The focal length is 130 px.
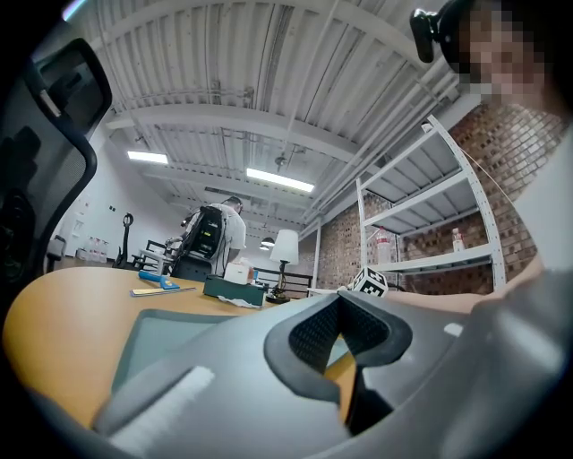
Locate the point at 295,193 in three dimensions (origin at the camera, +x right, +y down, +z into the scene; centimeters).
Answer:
(13.2, -86.5, 332.1)

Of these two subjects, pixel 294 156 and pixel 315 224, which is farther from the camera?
pixel 315 224

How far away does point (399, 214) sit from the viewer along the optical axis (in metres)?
0.91

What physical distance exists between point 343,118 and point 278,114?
933 mm

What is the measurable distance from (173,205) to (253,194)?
3.44 metres

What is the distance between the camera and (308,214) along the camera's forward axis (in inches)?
153.18

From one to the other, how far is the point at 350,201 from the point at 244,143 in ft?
7.73

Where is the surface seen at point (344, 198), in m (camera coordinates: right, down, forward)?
(1.197, -0.642, 2.823)

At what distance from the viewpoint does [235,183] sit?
3130 millimetres

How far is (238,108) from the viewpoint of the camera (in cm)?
150.8

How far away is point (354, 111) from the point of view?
1.40 m

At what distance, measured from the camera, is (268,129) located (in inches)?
62.08

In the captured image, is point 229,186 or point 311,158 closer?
point 311,158

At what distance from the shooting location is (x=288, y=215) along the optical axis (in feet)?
13.99

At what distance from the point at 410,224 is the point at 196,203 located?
209.72 inches

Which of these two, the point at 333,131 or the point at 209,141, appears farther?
the point at 209,141

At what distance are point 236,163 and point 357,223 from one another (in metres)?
2.76

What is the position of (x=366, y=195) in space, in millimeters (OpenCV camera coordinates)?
(1310, -544, 2100)

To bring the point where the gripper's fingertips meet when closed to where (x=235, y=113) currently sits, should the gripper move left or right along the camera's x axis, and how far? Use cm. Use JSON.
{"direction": "left", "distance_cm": 76.3}

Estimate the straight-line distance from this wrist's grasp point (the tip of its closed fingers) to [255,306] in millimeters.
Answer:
458

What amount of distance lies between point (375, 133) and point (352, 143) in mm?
526

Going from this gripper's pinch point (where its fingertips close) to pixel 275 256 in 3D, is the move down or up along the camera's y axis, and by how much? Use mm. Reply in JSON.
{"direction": "down", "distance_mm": 103}

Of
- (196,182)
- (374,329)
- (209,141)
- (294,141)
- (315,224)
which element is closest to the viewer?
(374,329)

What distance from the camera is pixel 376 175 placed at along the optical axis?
1.12 metres

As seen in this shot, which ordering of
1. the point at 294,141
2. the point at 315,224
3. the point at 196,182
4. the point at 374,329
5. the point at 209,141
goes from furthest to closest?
the point at 315,224
the point at 196,182
the point at 209,141
the point at 294,141
the point at 374,329

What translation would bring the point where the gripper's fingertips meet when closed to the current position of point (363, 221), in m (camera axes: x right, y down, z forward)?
(0.684, -0.109, 1.079)

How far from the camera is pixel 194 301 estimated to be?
0.34 meters
